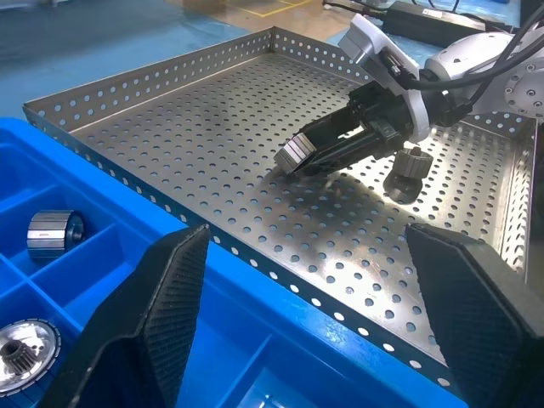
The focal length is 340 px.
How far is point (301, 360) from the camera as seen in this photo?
150 millimetres

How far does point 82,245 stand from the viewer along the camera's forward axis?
0.179 m

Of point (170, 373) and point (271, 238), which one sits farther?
point (271, 238)

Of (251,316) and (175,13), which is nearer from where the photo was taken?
(251,316)

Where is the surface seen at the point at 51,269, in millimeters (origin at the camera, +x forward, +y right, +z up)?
(170, -115, -33)

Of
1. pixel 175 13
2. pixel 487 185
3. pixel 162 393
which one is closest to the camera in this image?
pixel 162 393

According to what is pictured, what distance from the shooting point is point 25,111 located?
0.290 m

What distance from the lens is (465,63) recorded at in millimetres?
258

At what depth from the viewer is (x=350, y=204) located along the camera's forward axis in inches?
11.65

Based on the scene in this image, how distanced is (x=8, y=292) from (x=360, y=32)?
271 millimetres

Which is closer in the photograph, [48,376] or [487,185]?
[48,376]

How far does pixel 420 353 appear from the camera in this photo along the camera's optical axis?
0.159 m

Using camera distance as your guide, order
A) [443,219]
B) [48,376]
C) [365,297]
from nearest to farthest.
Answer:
1. [48,376]
2. [365,297]
3. [443,219]

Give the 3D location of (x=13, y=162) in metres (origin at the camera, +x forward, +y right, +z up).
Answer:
(0.224, -0.178, 0.029)

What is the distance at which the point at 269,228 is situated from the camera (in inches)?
10.39

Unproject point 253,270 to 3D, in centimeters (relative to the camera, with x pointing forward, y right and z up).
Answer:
(15.9, -0.9, -3.1)

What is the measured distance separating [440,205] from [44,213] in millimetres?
316

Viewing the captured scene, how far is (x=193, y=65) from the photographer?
432 mm

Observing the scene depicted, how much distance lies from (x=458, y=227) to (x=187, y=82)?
0.361m

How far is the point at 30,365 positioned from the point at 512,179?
0.429 meters

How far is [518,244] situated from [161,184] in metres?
0.287

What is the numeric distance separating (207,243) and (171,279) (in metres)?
0.029

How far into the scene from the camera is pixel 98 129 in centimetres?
33.6
